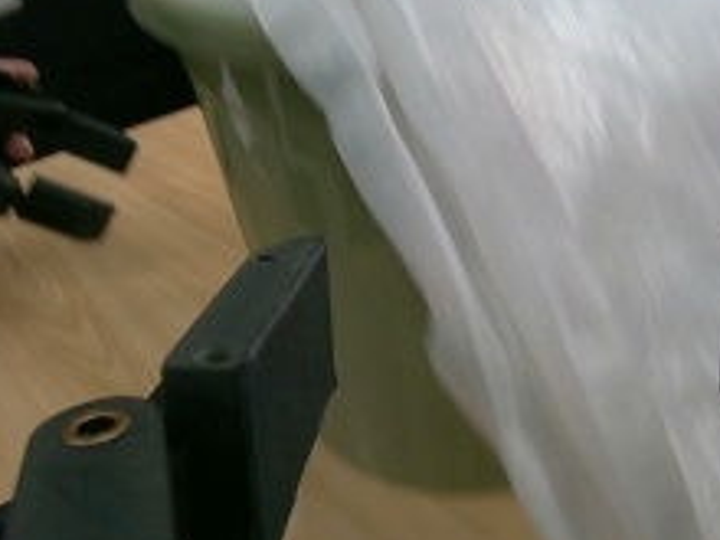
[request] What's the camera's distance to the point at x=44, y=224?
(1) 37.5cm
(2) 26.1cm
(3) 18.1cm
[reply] (1) 37.5cm
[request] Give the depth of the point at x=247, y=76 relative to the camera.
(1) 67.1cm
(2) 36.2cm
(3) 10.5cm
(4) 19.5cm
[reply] (4) 19.5cm
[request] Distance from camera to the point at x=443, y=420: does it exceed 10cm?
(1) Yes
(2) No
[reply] (1) Yes
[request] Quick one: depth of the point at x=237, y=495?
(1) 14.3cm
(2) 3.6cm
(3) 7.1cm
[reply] (3) 7.1cm
